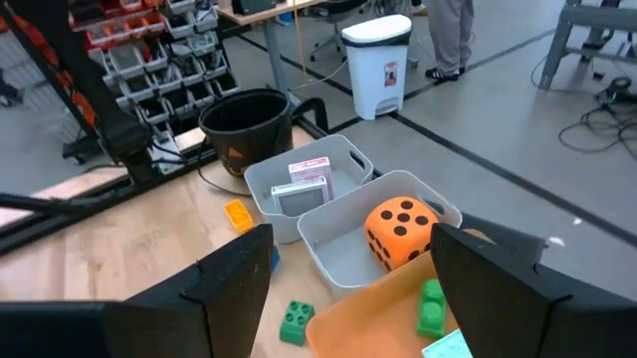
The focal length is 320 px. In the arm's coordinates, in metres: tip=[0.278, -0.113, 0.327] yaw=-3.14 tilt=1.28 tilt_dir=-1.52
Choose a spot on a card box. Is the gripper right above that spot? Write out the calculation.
Card box: pixel (310, 172)
Spot straight below the gripper: below the image
Gap right in the image ≈ -0.063 m
Gap up in the image ≈ 0.348 m
Image right, in the arm's axes = (cos(yaw), sin(yaw)) = (cos(-3.14), sin(-3.14)) = (-1.000, -0.002)
Image up, in the arm's axes = (-sin(yaw), cos(yaw)) = (0.002, -1.000)
Move = gap right × image right + gap up × image up = -0.063 × (-1.000, -0.002) + 0.348 × (0.002, -1.000) = (0.064, -0.348) m
Target = tip + move = (0.278, -0.113) + (0.064, -0.348) = (0.342, -0.461) m
Distance to move = √(0.064² + (-0.348)²) = 0.354 m
Lined up (within 0.02 m)? 0.354 ≥ 0.02, so no
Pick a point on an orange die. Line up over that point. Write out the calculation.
Orange die: pixel (400, 231)
Spot straight below the gripper: below the image
Gap right in the image ≈ 0.055 m
Gap up in the image ≈ 0.216 m
Image right, in the arm's axes = (cos(yaw), sin(yaw)) = (cos(-3.14), sin(-3.14)) = (-1.000, -0.002)
Image up, in the arm's axes = (-sin(yaw), cos(yaw)) = (0.002, -1.000)
Move = gap right × image right + gap up × image up = 0.055 × (-1.000, -0.002) + 0.216 × (0.002, -1.000) = (-0.055, -0.216) m
Target = tip + move = (0.278, -0.113) + (-0.055, -0.216) = (0.223, -0.329) m
Distance to move = √((-0.055)² + (-0.216)²) = 0.223 m
Already lined up (within 0.02 m)? 0.223 ≥ 0.02, so no
